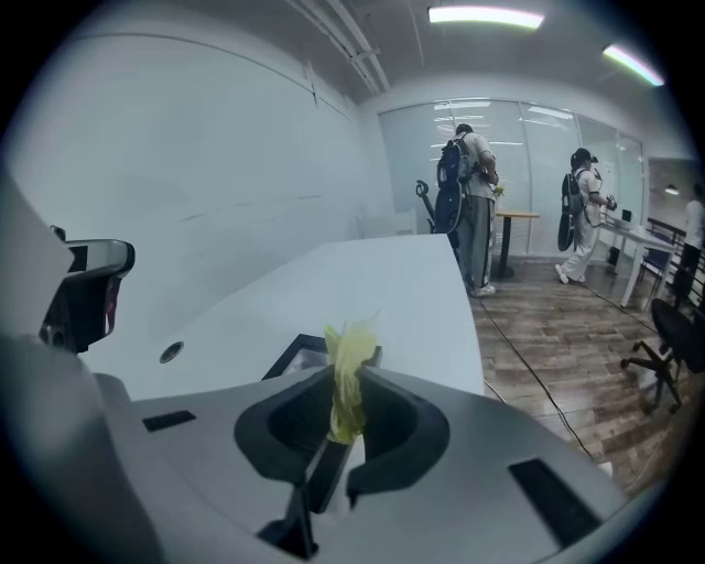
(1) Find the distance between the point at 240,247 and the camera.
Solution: 0.690m
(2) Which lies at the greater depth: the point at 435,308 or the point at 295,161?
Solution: the point at 295,161
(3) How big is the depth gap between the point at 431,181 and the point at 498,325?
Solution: 0.965m
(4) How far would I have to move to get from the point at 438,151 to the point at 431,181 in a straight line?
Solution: 0.435m
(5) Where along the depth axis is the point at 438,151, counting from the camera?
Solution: 1.730m
